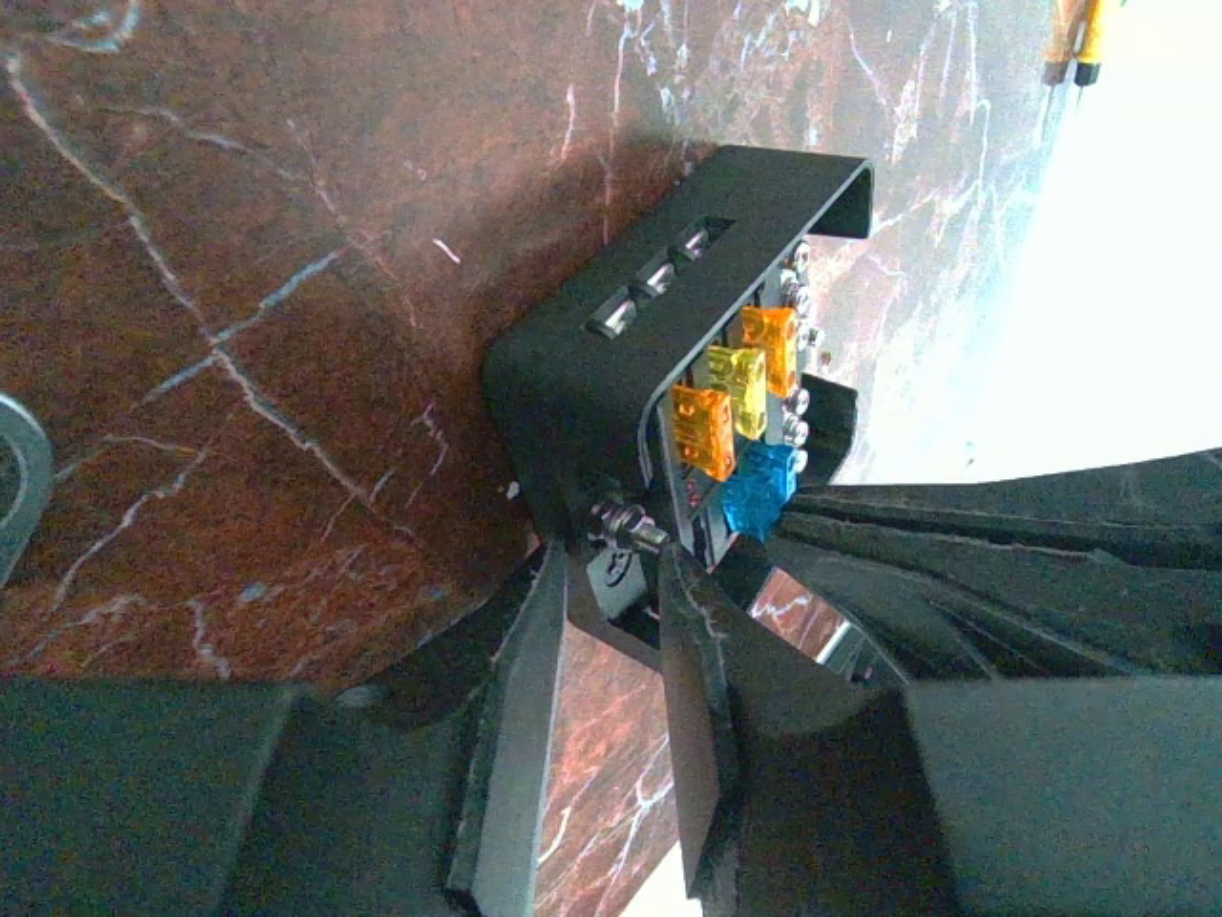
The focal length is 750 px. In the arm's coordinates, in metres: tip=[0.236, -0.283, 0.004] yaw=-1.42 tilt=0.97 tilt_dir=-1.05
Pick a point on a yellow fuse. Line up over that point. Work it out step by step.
Yellow fuse: pixel (736, 371)
Spot straight below the gripper: (582, 550)
Gap right in the image: about 0.021 m
Gap up in the image: about 0.037 m
Image right, in the arm's axes = (cos(yaw), sin(yaw)) = (cos(-1.42), sin(-1.42)) = (0.150, -0.989)
Image up, in the arm's axes = (-sin(yaw), cos(yaw)) = (0.989, 0.150)
Move = gap right * image right + gap up * image up = 0.021 * (0.150, -0.989) + 0.037 * (0.989, 0.150) = (0.040, -0.015) m
Target = tip + move = (0.236, -0.283) + (0.040, -0.015) = (0.276, -0.298) m
Distance to move = sqrt(0.040^2 + (-0.015)^2) = 0.043 m
Lined up to begin with (within 0.02 m)? 0.043 >= 0.02, so no
